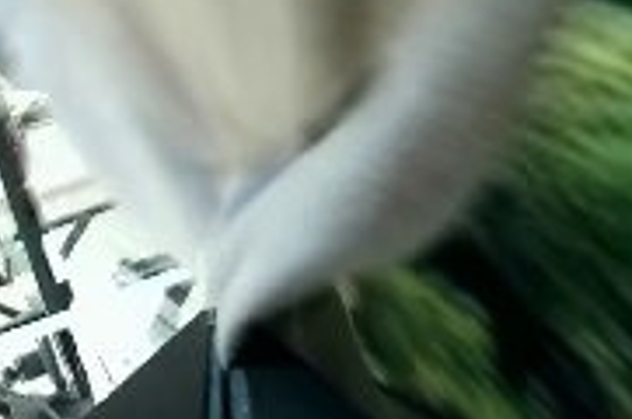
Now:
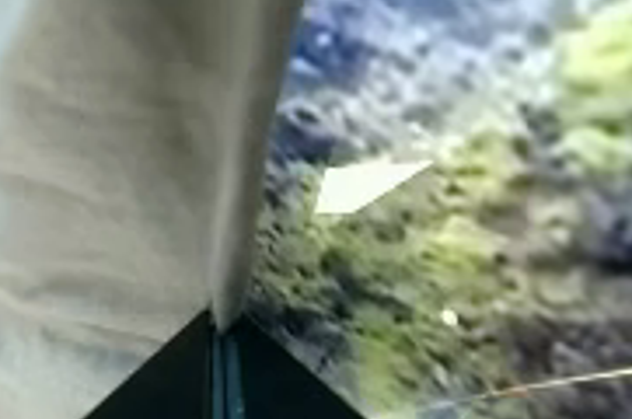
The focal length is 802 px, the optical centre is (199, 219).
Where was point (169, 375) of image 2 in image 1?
on the gripper
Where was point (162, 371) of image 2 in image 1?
on the gripper
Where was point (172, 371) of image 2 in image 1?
on the gripper
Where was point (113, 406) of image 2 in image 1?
on the gripper
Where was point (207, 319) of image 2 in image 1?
on the gripper
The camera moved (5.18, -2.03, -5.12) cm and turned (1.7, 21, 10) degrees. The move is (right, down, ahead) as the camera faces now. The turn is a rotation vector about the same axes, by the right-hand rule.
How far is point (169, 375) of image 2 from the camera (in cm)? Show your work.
Same point in image 1: it moves with the camera, so can't triangulate
Estimated depth ≈ 13.0 cm
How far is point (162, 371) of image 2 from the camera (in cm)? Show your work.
Same point in image 1: it moves with the camera, so can't triangulate
Estimated depth ≈ 13.1 cm
